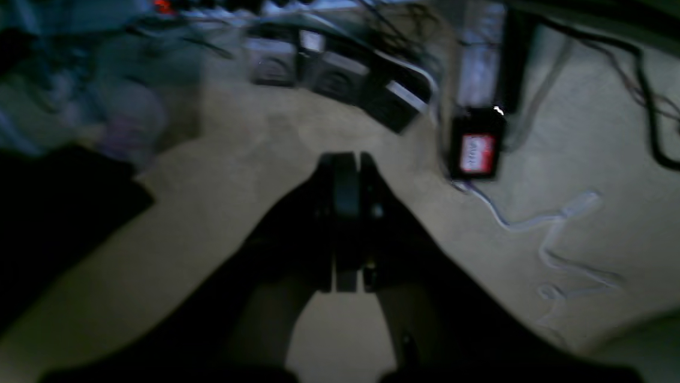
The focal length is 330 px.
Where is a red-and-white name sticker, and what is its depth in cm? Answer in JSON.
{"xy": [477, 157], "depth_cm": 63.8}
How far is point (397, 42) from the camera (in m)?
0.543
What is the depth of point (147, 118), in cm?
59.8
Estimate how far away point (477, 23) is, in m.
0.504
